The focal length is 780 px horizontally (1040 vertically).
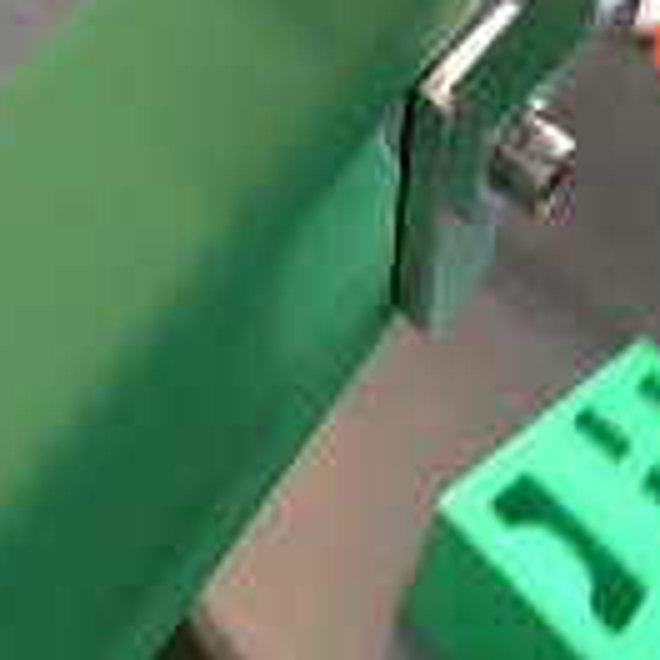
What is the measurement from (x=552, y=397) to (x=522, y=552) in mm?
212

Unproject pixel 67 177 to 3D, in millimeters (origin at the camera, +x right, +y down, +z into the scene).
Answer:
(-32, -14, 95)

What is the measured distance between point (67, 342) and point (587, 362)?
0.51 m

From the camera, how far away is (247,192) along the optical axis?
95mm

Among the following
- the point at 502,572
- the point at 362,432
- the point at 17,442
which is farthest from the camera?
the point at 362,432

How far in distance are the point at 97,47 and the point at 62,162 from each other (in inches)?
0.57

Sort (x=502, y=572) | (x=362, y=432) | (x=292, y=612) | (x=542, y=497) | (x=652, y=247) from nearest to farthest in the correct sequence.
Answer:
1. (x=502, y=572)
2. (x=292, y=612)
3. (x=542, y=497)
4. (x=362, y=432)
5. (x=652, y=247)

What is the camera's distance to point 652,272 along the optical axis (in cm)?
55.1

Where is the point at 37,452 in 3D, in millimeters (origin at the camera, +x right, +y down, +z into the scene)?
(-32, 10, 84)

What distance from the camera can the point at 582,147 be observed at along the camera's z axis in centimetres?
57.9

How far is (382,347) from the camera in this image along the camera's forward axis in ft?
1.57

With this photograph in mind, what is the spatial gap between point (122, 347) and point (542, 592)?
24.0 cm

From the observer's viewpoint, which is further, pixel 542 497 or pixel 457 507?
pixel 542 497

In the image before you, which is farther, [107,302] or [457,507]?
[457,507]

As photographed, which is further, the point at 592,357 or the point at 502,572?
the point at 592,357

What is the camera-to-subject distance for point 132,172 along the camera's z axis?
0.10m

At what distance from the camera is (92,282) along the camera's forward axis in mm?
90

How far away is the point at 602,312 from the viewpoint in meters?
0.57

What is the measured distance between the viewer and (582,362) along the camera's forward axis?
1.802 ft

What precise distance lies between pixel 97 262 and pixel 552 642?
0.24 m

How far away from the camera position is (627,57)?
56.2 cm

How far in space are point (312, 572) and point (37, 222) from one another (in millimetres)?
259

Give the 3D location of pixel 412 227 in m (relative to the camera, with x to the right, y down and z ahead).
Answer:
(0.013, -0.012, 0.126)
